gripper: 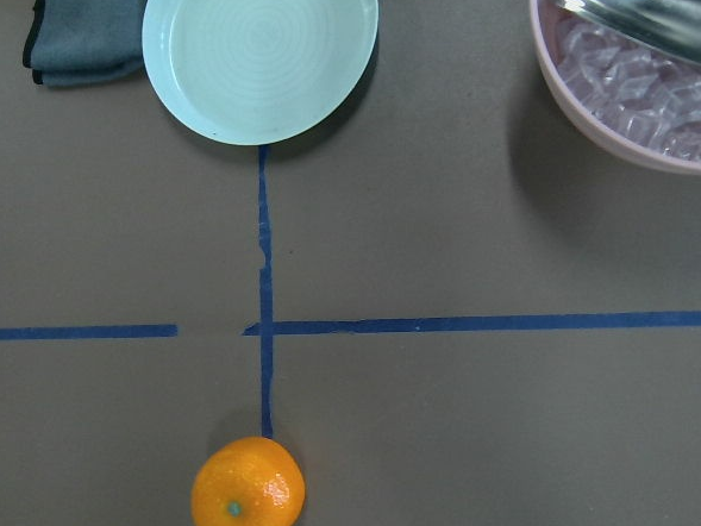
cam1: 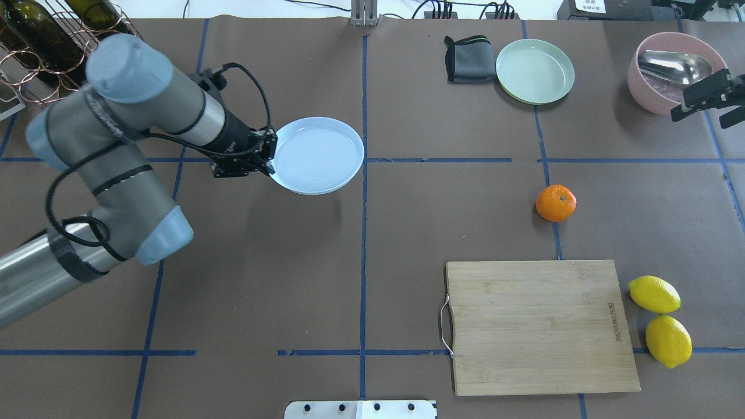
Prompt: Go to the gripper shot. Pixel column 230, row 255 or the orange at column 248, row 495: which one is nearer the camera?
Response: the orange at column 248, row 495

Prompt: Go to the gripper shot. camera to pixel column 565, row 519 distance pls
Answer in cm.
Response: about 36.9 cm

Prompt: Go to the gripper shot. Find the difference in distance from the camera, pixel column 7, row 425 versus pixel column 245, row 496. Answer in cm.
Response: about 10.2 cm

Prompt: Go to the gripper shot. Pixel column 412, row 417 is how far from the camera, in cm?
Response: about 39.4 cm

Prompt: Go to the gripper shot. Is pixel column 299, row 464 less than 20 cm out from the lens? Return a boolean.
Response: false

